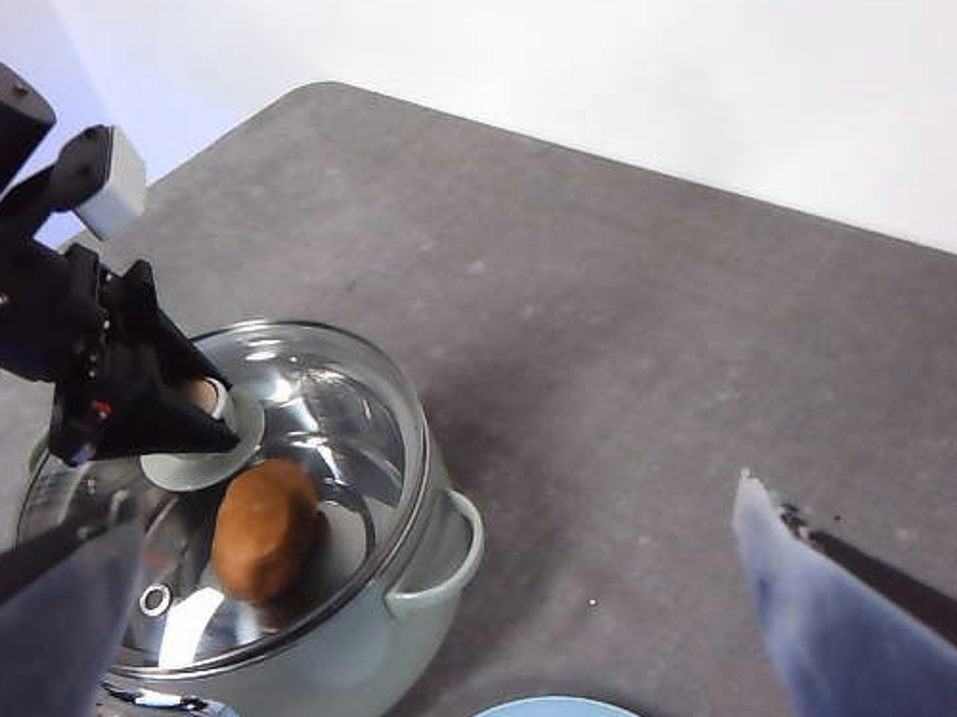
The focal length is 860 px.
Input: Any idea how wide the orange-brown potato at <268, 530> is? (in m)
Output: Maybe 0.065m.
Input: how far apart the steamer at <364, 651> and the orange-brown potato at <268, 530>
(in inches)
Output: 3.8in or so.
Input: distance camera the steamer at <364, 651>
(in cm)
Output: Somewhere near 45.5cm.
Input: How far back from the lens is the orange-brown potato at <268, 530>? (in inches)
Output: Depth: 20.0in.
